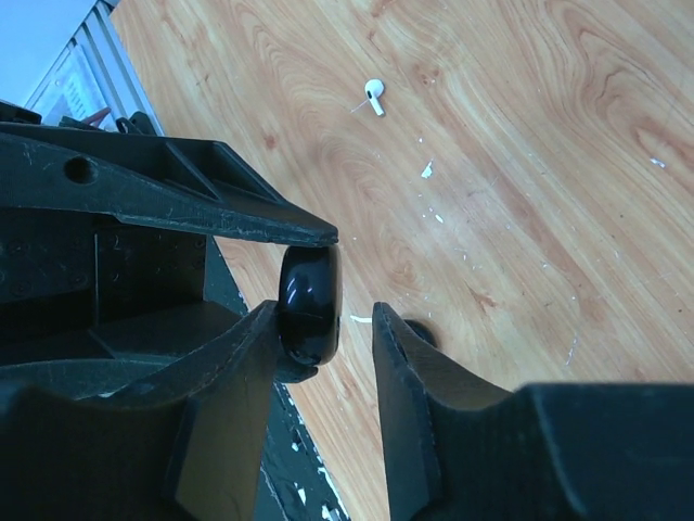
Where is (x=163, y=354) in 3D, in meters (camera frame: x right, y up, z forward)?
(-0.066, -0.035, 0.152)

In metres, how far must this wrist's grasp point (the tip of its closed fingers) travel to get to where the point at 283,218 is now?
0.036

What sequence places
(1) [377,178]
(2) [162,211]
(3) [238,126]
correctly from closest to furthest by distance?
1. (2) [162,211]
2. (1) [377,178]
3. (3) [238,126]

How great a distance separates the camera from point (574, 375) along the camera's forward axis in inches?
11.68

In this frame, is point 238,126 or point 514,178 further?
point 238,126

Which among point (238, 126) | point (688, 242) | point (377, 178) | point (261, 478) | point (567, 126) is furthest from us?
point (238, 126)

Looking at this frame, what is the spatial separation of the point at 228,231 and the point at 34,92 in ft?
2.411

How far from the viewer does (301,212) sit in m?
0.151

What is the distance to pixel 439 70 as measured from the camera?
1.169 feet

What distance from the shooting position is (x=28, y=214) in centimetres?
14.1

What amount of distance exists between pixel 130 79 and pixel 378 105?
0.374 metres

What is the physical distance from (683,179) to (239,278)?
38.1cm

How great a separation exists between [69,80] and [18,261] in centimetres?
61.6

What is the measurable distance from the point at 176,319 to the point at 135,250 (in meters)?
0.034

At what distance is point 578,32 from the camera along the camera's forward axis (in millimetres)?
308

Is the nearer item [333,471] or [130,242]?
[130,242]

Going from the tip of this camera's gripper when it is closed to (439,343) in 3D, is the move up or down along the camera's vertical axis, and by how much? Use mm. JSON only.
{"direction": "down", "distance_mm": 50}

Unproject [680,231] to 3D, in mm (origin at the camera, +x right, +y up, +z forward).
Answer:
(220, 17, 273)

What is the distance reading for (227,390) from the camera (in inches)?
3.18

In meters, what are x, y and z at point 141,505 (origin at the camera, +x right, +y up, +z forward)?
(-0.026, -0.032, 0.054)

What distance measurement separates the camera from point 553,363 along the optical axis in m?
0.303

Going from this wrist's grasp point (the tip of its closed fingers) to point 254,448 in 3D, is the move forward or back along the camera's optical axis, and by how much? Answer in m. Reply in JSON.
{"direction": "back", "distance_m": 0.044}

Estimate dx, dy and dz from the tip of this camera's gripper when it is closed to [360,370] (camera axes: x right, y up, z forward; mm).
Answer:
(21, -80, 224)

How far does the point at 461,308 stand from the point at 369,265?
0.289ft

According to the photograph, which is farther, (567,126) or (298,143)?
(298,143)

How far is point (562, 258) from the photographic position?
0.305 meters

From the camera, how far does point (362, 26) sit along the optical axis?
0.394m
